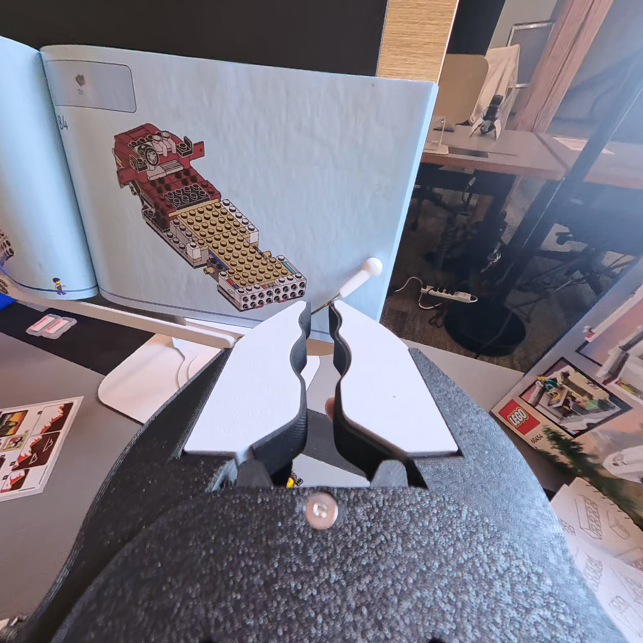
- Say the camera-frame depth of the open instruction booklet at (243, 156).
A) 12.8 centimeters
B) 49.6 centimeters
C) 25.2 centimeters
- A)
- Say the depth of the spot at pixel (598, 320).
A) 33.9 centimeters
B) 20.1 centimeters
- B)
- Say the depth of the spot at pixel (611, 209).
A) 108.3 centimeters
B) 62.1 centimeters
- A)
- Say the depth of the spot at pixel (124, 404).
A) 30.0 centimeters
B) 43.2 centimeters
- A)
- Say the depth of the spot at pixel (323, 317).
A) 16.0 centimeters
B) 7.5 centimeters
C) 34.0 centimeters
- A)
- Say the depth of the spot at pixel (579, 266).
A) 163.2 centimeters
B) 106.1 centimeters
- A)
